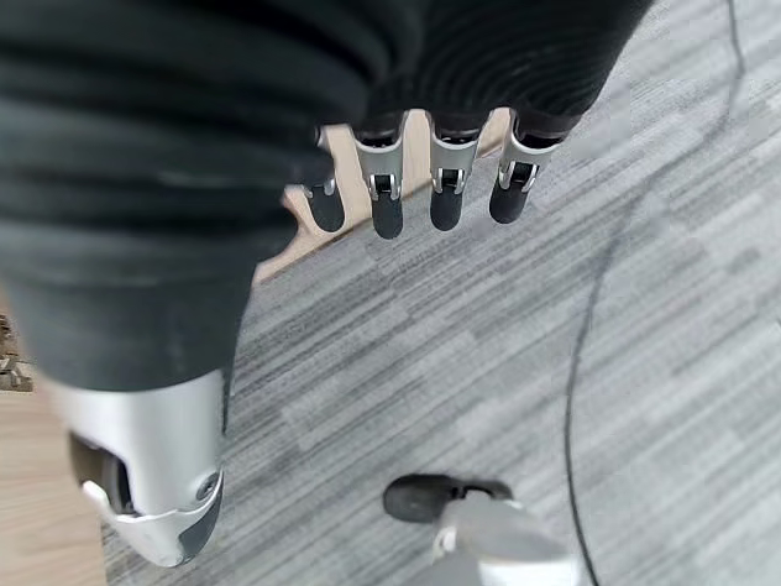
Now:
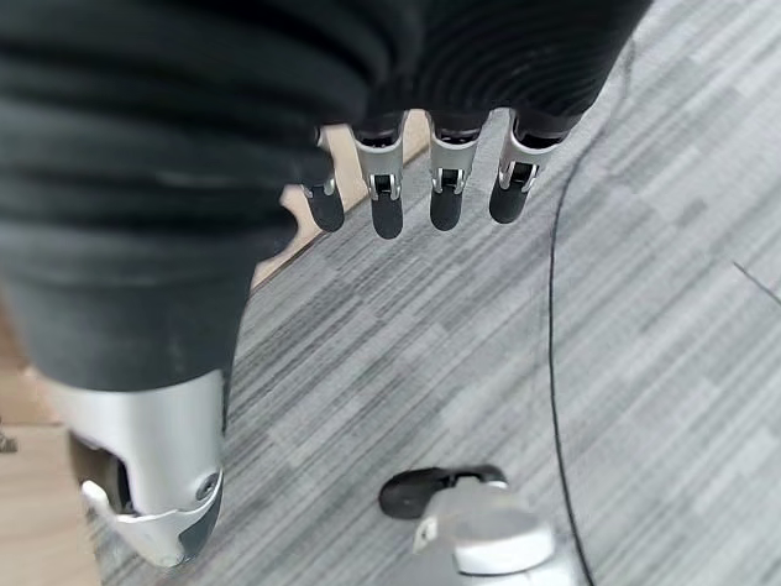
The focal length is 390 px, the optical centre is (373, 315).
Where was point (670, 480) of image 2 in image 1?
[678, 526]
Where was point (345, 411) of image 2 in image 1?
[362, 402]
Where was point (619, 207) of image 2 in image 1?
[673, 243]
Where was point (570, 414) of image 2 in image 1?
[588, 444]
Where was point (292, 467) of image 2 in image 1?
[300, 450]
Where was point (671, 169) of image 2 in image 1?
[731, 214]
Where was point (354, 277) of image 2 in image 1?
[391, 269]
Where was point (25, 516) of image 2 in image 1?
[32, 457]
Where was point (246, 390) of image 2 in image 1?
[265, 365]
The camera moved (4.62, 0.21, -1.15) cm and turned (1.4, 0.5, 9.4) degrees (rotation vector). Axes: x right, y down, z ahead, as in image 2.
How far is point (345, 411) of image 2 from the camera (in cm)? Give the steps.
Same point in image 1: (362, 402)
Lens distortion: small
With the camera's turn undone = (362, 402) rotated by (-1.4, -0.5, -9.4) degrees = (374, 413)
Parallax in x = 374 - 345 = 29 px
Pixels from centre = 374 - 373 = 1 px
Depth = (focal length * move right - pixels from centre * move ahead) / parallax = (390 * 4.62 - 1 * (-1.15)) / 29 = (1801.8 - (-1.15)) / 29 = 1802.95 / 29 = 62.2 cm
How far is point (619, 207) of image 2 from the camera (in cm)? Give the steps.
Same point in image 1: (673, 243)
Lens distortion: small
With the camera's turn undone = (673, 243) rotated by (-1.4, -0.5, -9.4) degrees = (651, 206)
Parallax in x = 651 - 619 = 32 px
Pixels from centre = 651 - 373 = 278 px
Depth = (focal length * move right - pixels from centre * move ahead) / parallax = (390 * 4.62 - 278 * (-1.15)) / 32 = (1801.8 - (-319.7)) / 32 = 2121.5 / 32 = 66.3 cm
